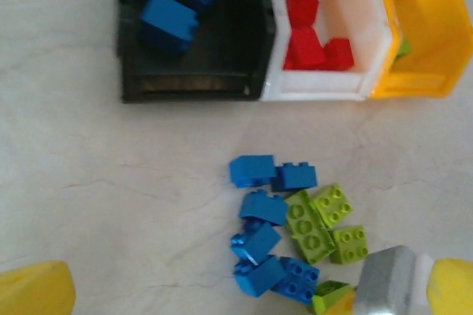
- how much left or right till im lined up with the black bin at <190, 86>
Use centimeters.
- left: 4.7 cm
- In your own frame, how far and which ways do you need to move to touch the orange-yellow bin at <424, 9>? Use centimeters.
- right: 21.4 cm, up: 3.4 cm, forward: 38.5 cm
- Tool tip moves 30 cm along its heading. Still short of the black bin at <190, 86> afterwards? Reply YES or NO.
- NO
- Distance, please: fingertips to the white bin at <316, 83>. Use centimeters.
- ~26.6 cm
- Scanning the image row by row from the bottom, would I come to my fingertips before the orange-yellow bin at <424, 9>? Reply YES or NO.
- YES
